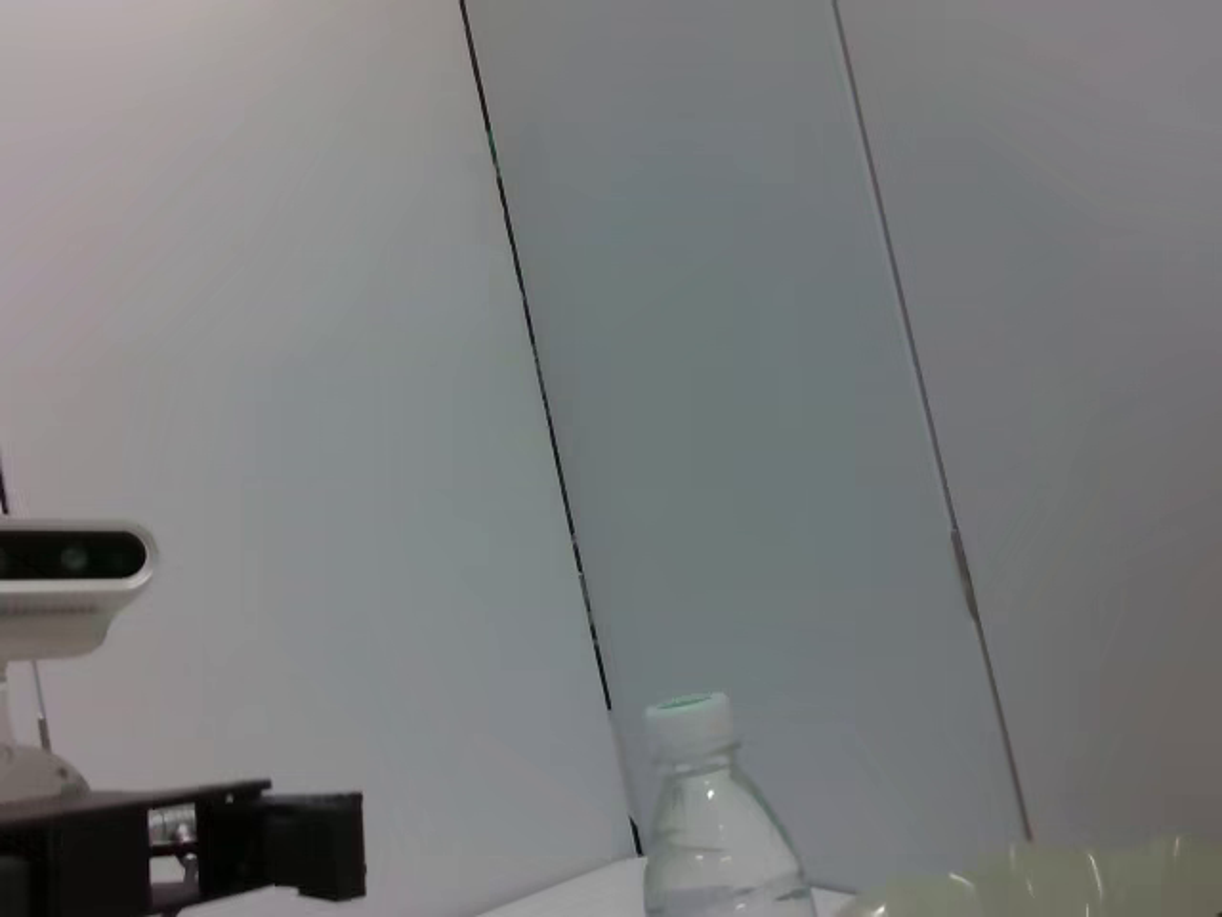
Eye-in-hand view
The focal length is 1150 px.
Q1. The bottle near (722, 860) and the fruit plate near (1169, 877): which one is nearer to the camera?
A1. The bottle

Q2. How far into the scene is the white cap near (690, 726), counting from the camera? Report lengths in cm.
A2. Roughly 40.7 centimetres

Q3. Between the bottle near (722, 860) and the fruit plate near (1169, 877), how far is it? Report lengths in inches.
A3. Roughly 9.7 inches

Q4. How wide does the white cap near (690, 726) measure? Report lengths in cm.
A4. Roughly 3.0 centimetres

